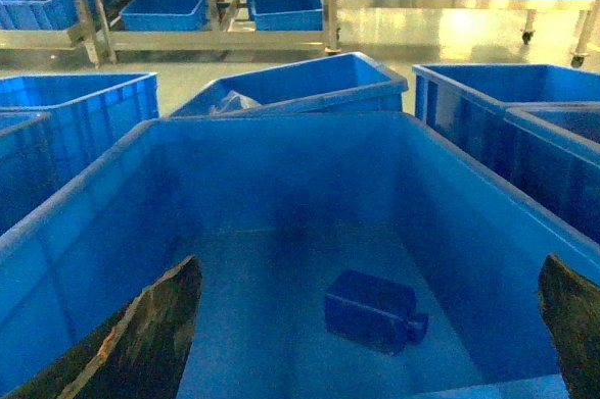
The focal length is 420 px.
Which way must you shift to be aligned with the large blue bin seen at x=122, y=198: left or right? Left, that's it.
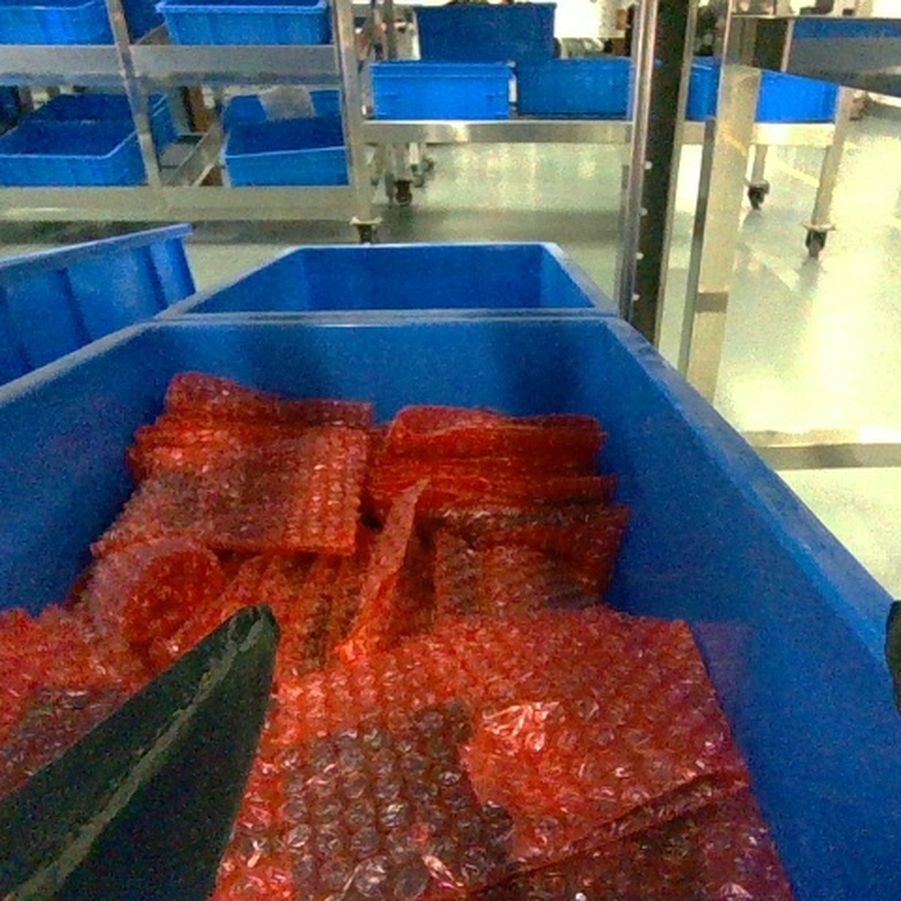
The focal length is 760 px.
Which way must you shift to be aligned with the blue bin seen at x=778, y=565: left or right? Right, that's it.
